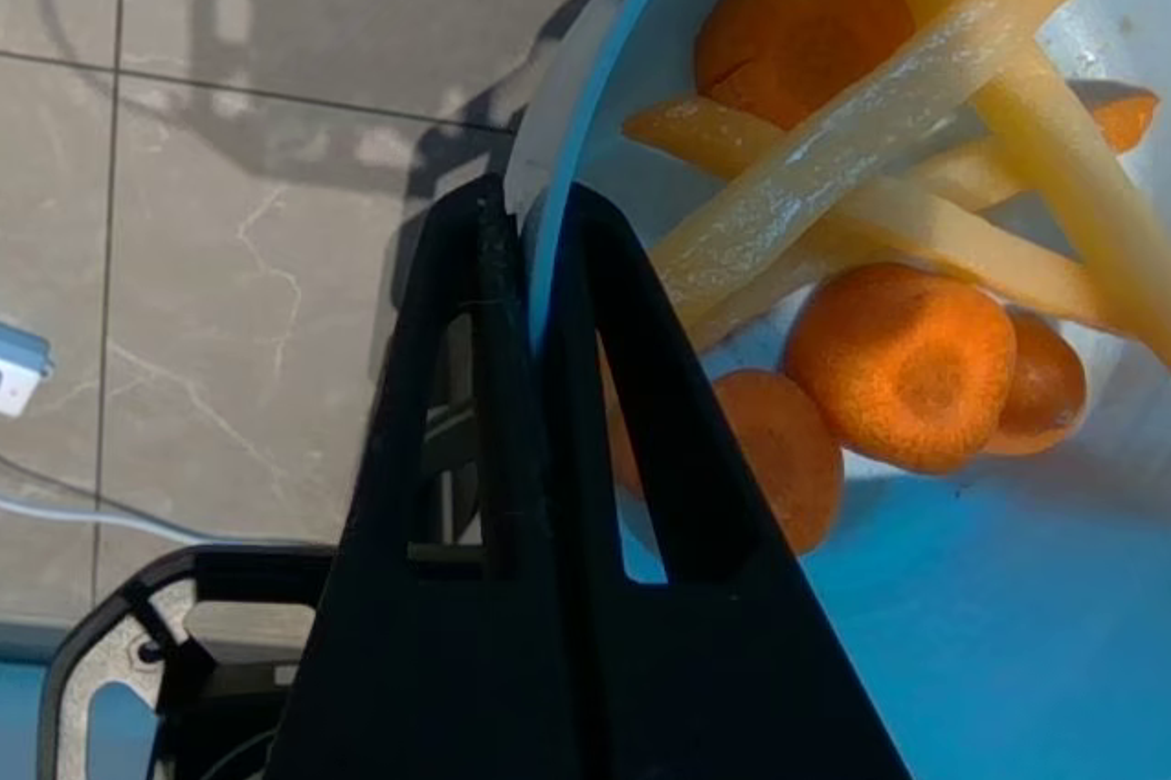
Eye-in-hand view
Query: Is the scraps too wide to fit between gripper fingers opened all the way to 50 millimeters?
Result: Nope
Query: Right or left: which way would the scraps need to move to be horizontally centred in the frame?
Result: Left
